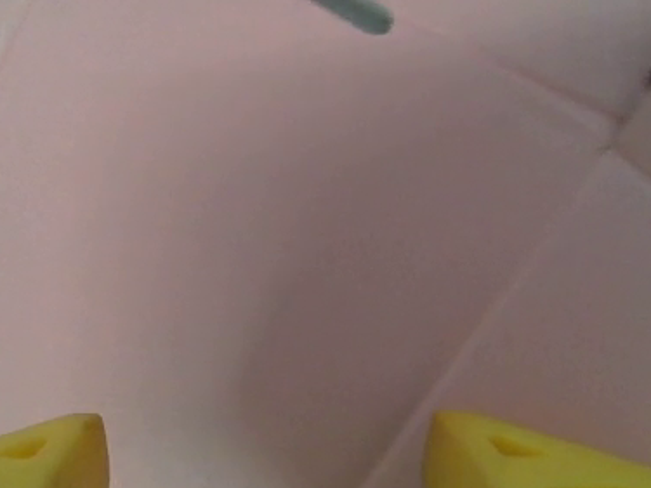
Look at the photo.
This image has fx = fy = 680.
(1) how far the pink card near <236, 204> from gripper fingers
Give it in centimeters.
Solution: Roughly 4.1 centimeters.
